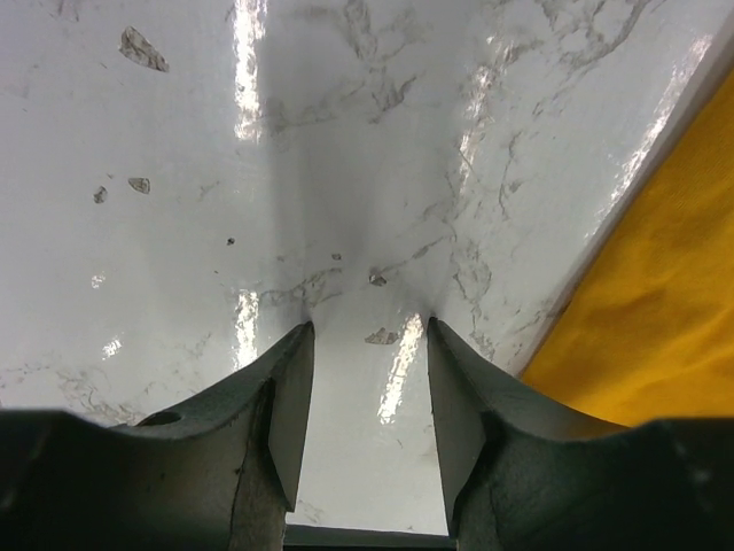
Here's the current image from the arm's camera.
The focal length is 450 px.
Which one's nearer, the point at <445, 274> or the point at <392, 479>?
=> the point at <445, 274>
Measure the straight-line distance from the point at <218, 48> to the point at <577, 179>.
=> about 95 millimeters
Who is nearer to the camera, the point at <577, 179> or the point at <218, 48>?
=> the point at <218, 48>
